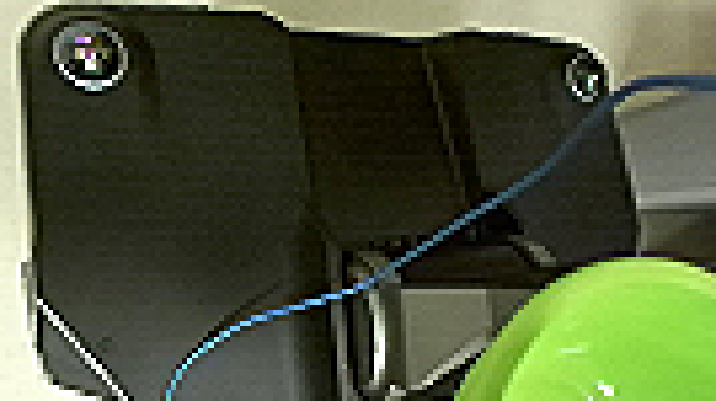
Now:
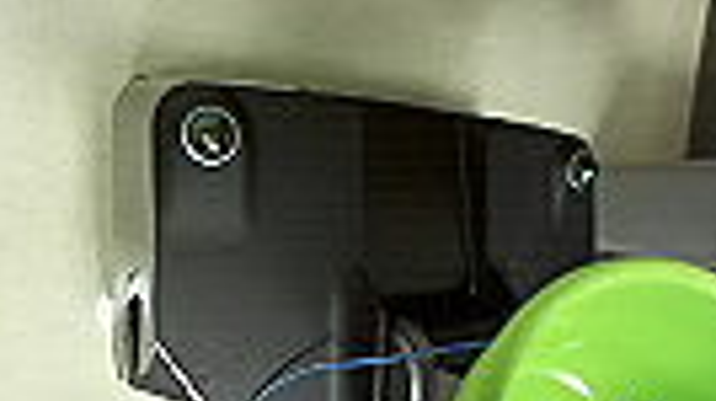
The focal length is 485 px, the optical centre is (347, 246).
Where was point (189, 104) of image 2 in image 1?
[65, 23]
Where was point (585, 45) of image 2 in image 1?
out of view
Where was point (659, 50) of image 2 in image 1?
out of view
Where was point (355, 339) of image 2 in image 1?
[307, 285]
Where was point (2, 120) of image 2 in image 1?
out of view
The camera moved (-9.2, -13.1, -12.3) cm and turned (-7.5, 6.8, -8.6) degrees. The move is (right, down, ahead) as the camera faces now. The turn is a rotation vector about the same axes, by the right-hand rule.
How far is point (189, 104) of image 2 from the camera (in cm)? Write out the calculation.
In image 1: (65, 23)
Lens distortion: small
Without the rotation = (65, 23) rotated by (7.5, -6.8, 8.6) degrees = (3, -135)
Parallax in y = -135 − 104 = -239 px
Pixels from centre = -135 − 246 = -381 px
Depth = (focal length × move down − pixels from centre × move ahead) / parallax = (485 × (-13.1) − (-381) × (-12.3)) / (-239) = (-6353.5 − 4686.3) / (-239) = -11039.8 / (-239) = 46.2 cm
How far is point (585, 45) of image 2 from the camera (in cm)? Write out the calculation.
In image 1: out of view, so can't triangulate
Depth ≈ 112.3 cm
